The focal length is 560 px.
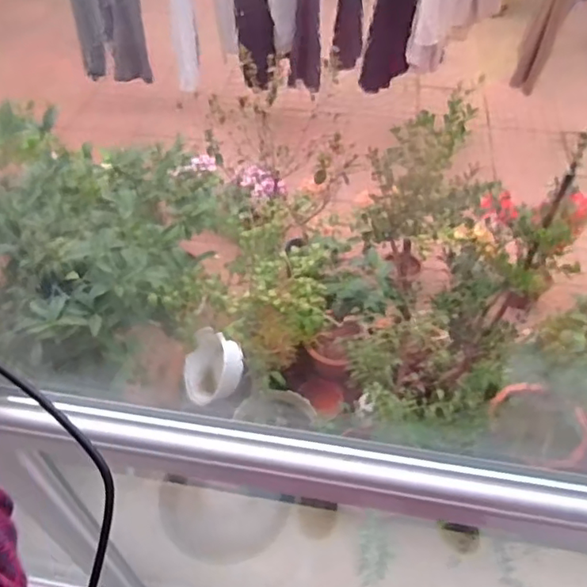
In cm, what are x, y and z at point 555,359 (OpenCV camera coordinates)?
(71.0, 18.0, 156.7)

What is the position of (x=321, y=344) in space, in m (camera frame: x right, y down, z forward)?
(0.105, 0.201, 2.187)

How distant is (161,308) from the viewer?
4.689ft

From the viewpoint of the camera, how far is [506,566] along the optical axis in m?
1.517

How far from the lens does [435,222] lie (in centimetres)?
140.3

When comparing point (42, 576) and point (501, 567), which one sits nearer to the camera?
point (42, 576)

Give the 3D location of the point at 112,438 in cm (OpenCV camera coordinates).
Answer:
(-19.9, 15.9, 60.2)

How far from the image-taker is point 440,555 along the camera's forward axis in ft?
5.177

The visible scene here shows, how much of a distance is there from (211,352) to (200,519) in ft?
2.349

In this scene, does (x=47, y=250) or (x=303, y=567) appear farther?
(x=303, y=567)

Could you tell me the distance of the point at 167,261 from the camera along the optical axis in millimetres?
1476

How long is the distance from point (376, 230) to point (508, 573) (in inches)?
39.15

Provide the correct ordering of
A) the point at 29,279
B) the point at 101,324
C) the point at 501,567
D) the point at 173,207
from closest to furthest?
the point at 101,324 < the point at 29,279 < the point at 501,567 < the point at 173,207

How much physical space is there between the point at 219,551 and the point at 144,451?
114.4 cm

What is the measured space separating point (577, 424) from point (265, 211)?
1.207 meters

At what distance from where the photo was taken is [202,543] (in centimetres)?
160.1

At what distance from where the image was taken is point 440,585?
62.19 inches

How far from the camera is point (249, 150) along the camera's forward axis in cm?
149.8

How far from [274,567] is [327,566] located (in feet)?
0.479

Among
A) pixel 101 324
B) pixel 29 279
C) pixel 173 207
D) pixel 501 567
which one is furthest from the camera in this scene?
pixel 173 207

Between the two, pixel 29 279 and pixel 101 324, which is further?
pixel 29 279

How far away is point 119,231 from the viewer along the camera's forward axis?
1465 mm

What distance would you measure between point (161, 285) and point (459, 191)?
76.2 cm
